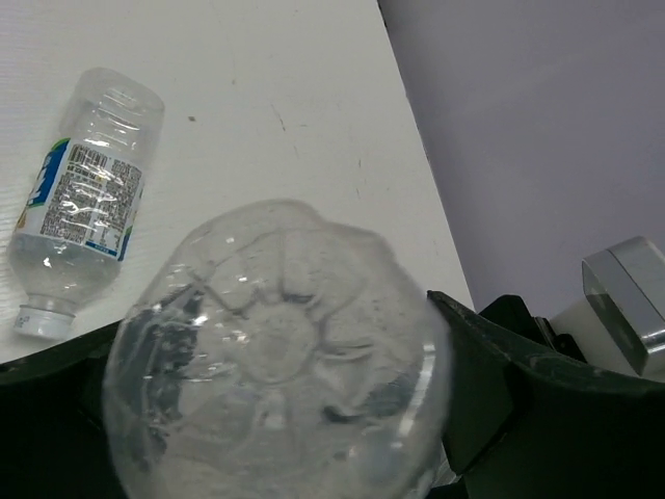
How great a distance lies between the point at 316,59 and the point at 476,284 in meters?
0.462

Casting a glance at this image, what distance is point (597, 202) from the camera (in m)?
0.567

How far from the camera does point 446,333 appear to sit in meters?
0.119

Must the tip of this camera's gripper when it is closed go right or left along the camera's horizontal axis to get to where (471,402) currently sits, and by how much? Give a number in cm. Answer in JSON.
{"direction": "right", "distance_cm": 4.1}

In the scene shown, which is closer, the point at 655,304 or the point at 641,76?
the point at 655,304

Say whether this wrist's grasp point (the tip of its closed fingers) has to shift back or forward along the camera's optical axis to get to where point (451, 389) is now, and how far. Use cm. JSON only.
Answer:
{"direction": "back", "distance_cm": 3.4}

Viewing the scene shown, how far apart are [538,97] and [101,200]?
0.585m

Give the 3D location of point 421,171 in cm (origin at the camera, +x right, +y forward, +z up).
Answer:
(15.3, 64.4, 13.0)

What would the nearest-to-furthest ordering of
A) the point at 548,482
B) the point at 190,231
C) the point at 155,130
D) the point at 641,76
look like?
the point at 548,482
the point at 155,130
the point at 190,231
the point at 641,76

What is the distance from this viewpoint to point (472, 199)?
2.268ft

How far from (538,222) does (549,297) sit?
0.403 ft

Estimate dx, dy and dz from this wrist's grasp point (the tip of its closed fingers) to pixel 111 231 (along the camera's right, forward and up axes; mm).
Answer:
(-139, 126, 32)

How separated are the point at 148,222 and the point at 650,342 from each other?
0.348m

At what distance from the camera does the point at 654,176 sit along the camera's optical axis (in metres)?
0.518

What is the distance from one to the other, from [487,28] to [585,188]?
0.908ft

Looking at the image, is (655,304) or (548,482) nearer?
(548,482)

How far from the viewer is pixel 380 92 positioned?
60.9cm

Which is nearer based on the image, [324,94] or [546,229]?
[324,94]

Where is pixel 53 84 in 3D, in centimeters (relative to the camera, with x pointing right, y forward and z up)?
(-21.7, 32.2, 13.5)

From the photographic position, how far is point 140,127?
302mm

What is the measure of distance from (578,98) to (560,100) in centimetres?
2.2

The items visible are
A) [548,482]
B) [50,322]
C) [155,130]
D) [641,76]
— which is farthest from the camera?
[641,76]

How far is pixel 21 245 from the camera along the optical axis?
25.0 centimetres

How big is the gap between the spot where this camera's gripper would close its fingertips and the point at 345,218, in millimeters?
371

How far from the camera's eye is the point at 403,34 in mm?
697

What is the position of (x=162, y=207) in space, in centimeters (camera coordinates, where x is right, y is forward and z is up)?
(-14.5, 36.5, 4.1)

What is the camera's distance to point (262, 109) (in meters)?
0.458
